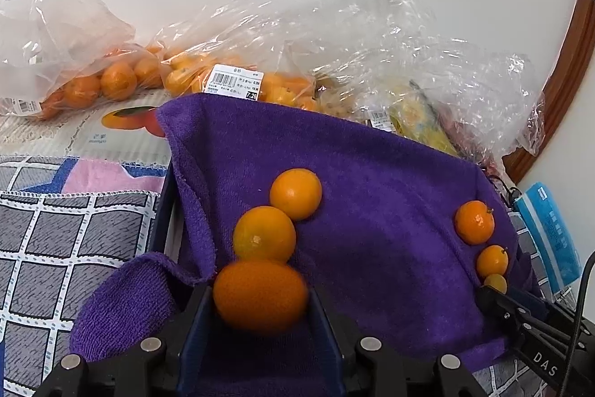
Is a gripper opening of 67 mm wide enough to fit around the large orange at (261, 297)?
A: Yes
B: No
A
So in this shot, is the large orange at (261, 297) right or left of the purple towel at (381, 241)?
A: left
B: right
A
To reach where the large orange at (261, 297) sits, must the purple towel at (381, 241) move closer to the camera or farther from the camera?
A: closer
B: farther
A
